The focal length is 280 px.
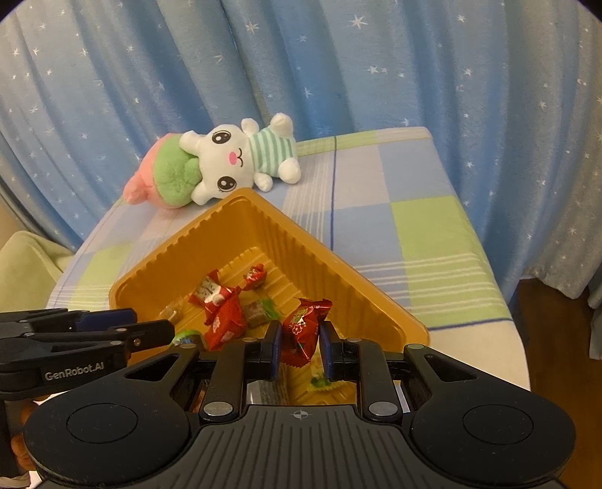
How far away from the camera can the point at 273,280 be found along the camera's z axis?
302 mm

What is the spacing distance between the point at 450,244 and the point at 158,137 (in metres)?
0.717

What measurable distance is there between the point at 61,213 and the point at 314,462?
1396mm

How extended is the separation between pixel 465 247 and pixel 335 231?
0.149 metres

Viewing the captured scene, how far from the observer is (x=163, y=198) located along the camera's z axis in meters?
0.431

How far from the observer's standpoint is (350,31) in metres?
0.383

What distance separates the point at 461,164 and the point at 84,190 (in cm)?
120.2

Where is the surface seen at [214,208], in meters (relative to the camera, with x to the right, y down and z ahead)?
(-0.100, -0.061, 0.316)

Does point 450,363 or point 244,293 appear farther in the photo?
point 244,293

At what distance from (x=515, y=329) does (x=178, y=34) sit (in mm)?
670

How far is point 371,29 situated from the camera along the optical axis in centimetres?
36.6

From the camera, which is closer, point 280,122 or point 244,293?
point 244,293

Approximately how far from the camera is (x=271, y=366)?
9.2cm

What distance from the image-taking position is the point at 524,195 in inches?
20.72

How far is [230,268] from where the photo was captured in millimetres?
335

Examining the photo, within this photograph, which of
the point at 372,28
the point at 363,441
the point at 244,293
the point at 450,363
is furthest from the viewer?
the point at 372,28

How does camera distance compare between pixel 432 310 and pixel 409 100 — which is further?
pixel 409 100

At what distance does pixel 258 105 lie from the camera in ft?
1.747

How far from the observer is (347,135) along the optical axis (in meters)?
0.493

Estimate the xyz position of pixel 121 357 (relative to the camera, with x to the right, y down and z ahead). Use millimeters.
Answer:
(-97, 53, 125)

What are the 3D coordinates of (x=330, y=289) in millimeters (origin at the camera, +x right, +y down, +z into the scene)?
(25, 23, 223)

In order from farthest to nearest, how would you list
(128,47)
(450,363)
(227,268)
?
(128,47)
(227,268)
(450,363)

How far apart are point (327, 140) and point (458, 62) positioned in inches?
13.79
